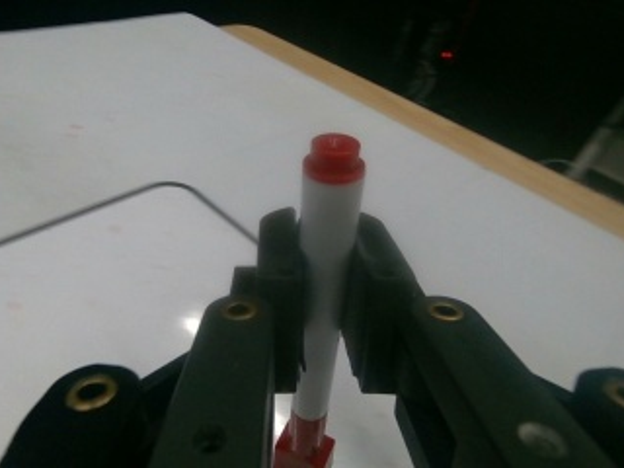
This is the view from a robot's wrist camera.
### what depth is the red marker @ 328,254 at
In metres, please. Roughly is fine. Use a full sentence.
The red marker @ 328,254 lies at roughly 0.09 m from the camera.

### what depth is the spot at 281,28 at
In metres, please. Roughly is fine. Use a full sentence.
The spot at 281,28 lies at roughly 1.24 m from the camera.

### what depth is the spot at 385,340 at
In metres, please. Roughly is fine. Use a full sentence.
The spot at 385,340 lies at roughly 0.08 m from the camera.

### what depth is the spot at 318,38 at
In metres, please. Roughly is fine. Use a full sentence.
The spot at 318,38 lies at roughly 1.33 m from the camera.

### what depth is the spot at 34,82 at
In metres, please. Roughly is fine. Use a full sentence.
The spot at 34,82 lies at roughly 0.31 m from the camera.

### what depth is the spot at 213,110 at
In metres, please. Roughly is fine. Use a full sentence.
The spot at 213,110 lies at roughly 0.33 m from the camera.

